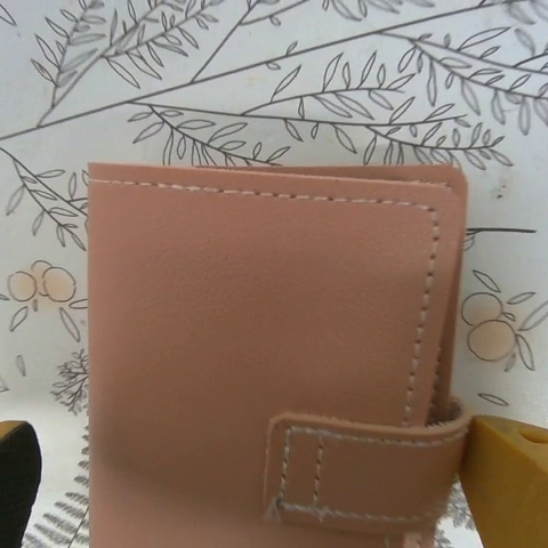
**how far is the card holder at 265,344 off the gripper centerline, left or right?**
Seen from the wrist camera, the card holder at 265,344 is offset from the fingertips by 0.3 cm right.

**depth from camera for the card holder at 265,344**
The card holder at 265,344 has a depth from the camera of 8.0 cm.

